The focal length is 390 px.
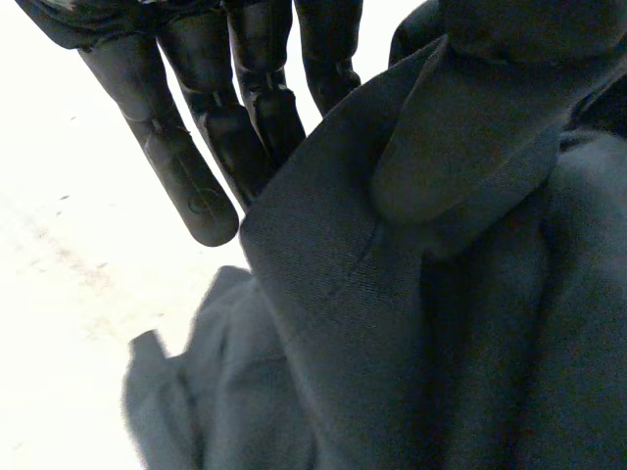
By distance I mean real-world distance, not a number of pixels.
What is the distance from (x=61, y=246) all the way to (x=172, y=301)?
16.6 cm

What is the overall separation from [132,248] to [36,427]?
0.25 meters

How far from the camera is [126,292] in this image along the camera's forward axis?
0.54 metres

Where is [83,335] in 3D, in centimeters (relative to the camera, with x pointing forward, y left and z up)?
(50.8, 30.7, -13.0)

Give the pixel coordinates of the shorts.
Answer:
(333, 324)

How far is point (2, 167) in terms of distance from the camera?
0.52 metres

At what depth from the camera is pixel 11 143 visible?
526 mm

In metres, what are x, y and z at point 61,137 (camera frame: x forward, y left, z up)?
(0.552, 0.367, 0.146)

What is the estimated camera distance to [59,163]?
0.54 metres

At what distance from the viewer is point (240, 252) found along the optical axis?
24.39 inches

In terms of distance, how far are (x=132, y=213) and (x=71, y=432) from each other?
0.972ft

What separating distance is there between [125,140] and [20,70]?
167 mm

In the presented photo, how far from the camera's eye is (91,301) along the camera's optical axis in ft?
1.71

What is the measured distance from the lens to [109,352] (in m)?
0.52

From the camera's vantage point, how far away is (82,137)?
564 mm
